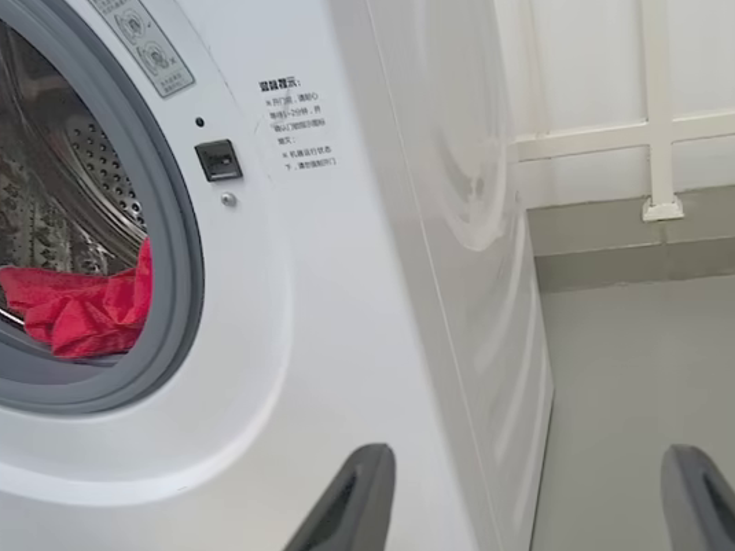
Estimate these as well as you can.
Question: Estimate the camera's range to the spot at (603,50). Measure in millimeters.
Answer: 1231 millimeters

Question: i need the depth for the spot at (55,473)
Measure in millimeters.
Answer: 607 millimeters

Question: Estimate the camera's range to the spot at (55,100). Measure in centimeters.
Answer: 87.7 centimeters

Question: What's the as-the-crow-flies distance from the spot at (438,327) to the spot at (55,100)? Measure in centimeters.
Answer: 61.1 centimeters

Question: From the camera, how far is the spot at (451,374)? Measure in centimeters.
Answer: 46.9 centimeters

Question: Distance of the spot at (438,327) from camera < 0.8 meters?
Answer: yes

